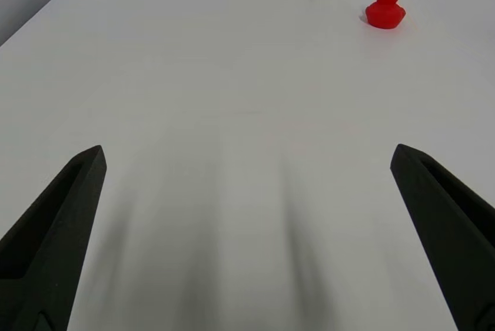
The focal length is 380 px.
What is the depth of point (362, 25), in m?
0.47
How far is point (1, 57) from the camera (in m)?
0.40
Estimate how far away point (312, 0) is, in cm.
53.7
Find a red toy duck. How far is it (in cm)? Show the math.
Location: (385, 13)
Opposite edges: (377, 0), (402, 18)
Size in the image = sqrt((402 - 377)**2 + (18 - 0)**2) = 31 px
Actual size ~ 3.8 cm
Depth = focal length * actual size / size in the image = 380 * 3.8 / 31 = 46.6 cm
